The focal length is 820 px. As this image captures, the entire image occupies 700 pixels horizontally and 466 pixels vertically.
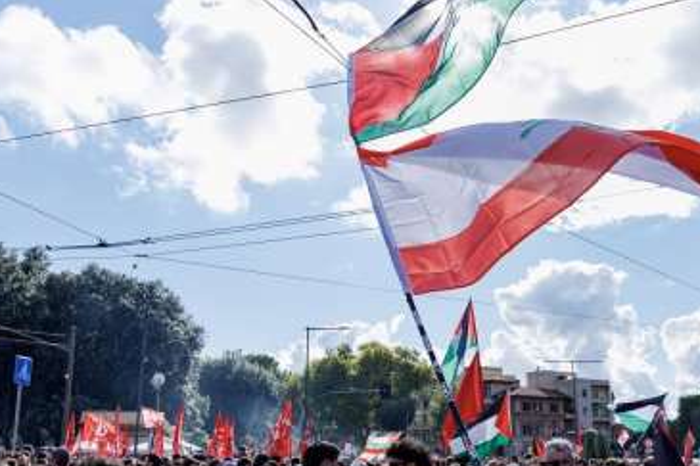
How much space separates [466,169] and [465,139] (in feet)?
0.60

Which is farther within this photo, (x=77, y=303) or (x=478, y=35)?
(x=77, y=303)

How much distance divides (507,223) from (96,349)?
41.3 metres

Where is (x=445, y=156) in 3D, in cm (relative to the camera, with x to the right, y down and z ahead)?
(51, -40, 460)

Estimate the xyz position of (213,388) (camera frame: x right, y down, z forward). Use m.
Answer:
(-12.94, 14.76, 76.17)

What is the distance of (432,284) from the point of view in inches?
170

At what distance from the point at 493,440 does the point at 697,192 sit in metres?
9.00

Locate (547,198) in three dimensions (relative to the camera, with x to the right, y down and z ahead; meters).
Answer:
(1.03, -0.17, 4.51)

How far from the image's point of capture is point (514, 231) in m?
4.52

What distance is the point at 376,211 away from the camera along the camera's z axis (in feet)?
13.0

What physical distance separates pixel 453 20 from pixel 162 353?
43586 mm

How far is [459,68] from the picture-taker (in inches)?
193

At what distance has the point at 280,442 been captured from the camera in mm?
19852

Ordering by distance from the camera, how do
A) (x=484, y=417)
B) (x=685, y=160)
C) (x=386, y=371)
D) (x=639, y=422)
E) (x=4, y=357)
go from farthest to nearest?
1. (x=386, y=371)
2. (x=4, y=357)
3. (x=639, y=422)
4. (x=484, y=417)
5. (x=685, y=160)

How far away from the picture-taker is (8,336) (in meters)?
38.5

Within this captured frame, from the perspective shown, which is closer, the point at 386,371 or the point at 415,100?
the point at 415,100

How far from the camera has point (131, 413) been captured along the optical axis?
146 ft

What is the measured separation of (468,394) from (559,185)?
542cm

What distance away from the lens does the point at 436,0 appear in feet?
16.0

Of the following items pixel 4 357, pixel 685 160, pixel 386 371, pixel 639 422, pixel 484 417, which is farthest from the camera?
pixel 386 371

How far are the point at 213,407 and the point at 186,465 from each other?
2671 inches

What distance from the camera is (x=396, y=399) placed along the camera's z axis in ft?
257
